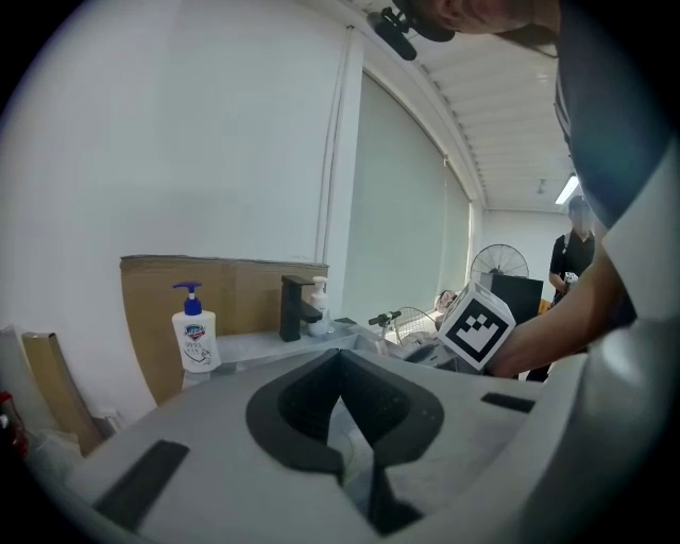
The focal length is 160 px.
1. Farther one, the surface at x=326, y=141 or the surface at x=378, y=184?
That's the surface at x=378, y=184.
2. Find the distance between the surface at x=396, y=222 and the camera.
It's 47 inches away.
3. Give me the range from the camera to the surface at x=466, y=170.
Close to 77 inches.
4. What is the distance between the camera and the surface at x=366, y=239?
40 inches from the camera.
